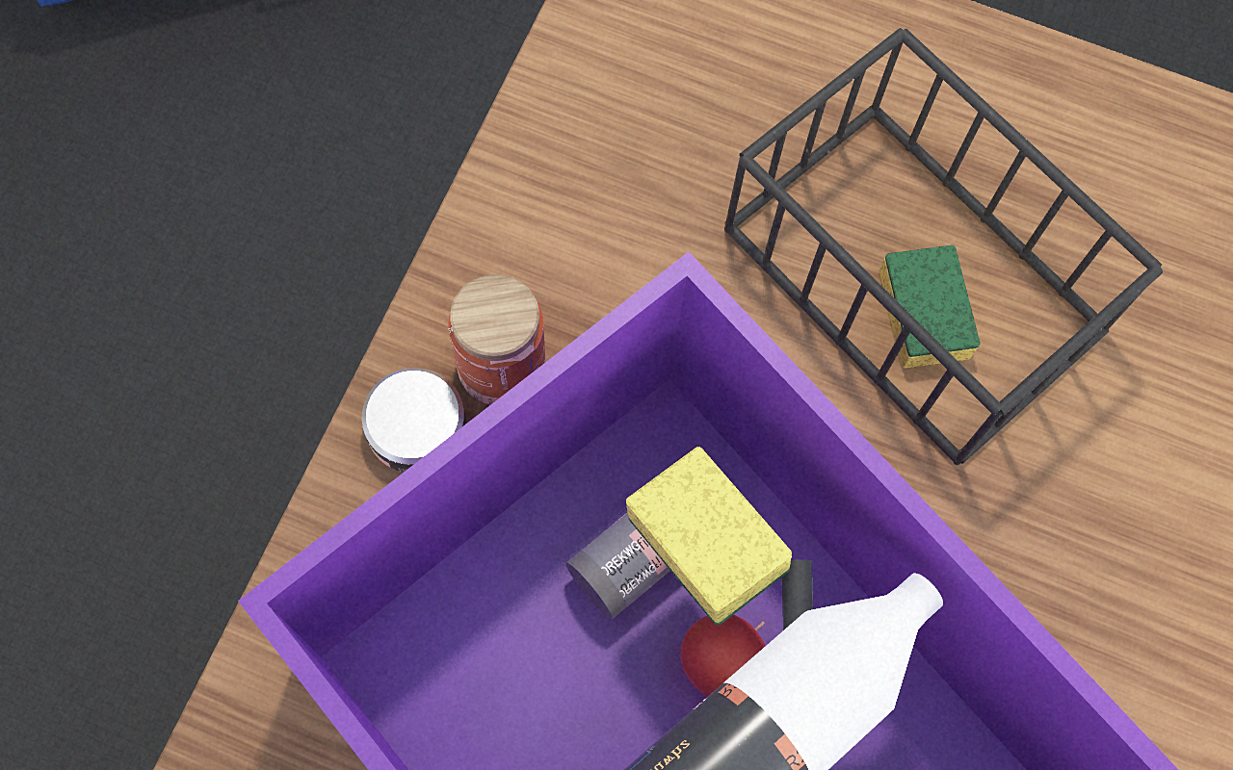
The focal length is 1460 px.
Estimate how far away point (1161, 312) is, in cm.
129.7
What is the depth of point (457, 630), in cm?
118.1
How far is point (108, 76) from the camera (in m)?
2.371
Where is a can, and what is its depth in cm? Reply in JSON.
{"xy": [410, 416], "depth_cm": 120.9}
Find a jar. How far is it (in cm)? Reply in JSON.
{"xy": [495, 335], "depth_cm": 114.6}
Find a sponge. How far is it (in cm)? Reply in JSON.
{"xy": [931, 302], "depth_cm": 125.7}
